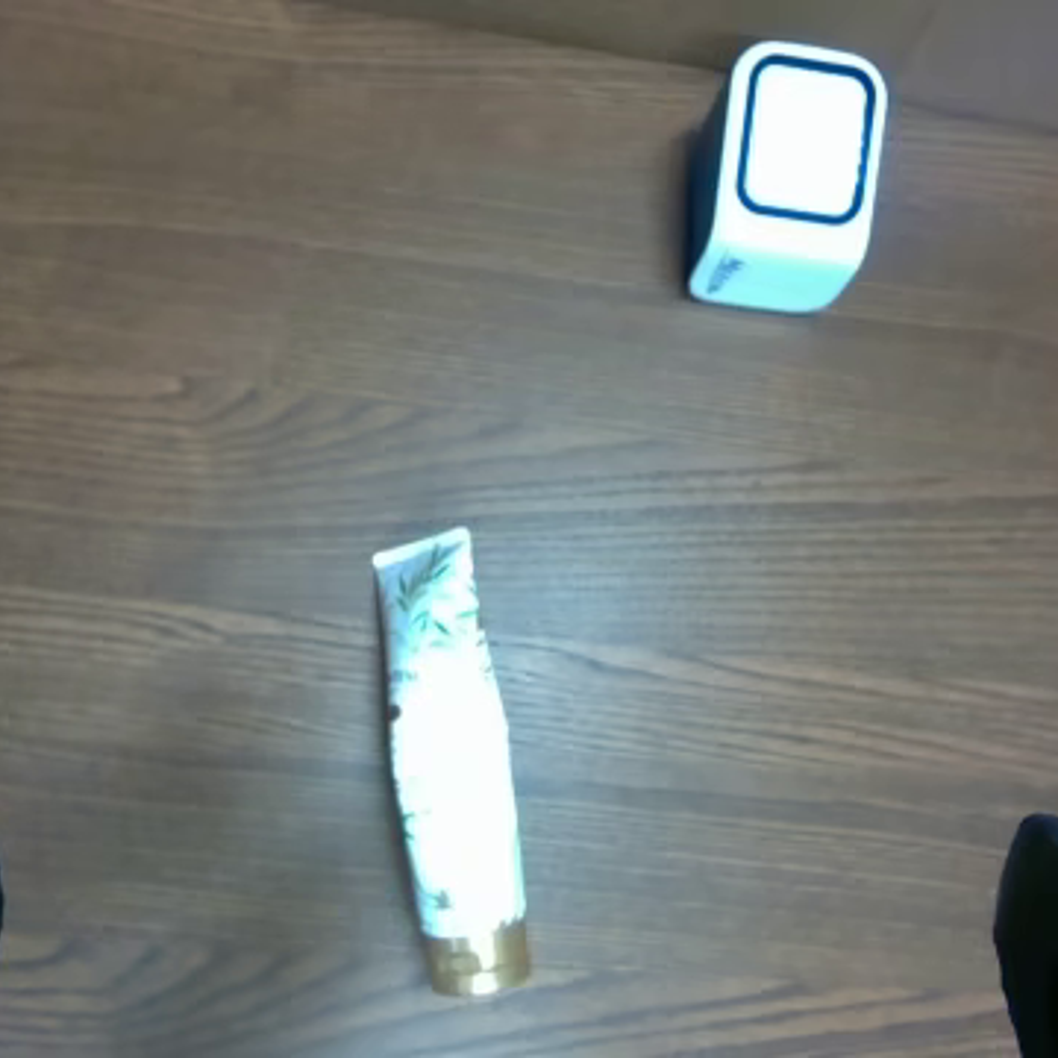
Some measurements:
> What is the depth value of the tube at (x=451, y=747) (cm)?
Looks like 44.4 cm.
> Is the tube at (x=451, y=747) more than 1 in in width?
yes
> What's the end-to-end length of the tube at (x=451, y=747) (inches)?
It's 8.4 in long.
